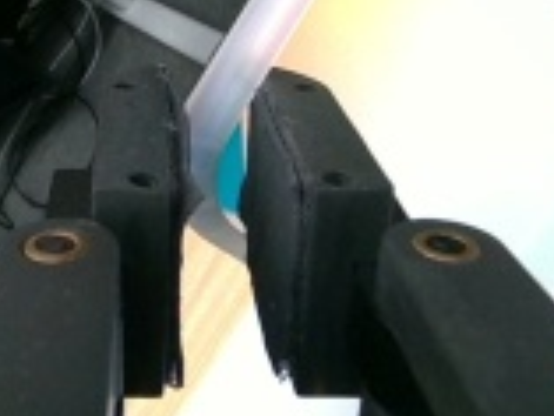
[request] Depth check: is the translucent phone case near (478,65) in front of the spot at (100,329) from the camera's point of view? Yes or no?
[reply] No.
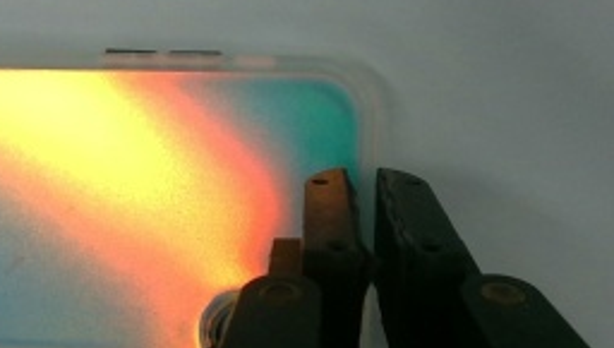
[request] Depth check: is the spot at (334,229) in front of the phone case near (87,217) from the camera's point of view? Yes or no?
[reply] Yes.
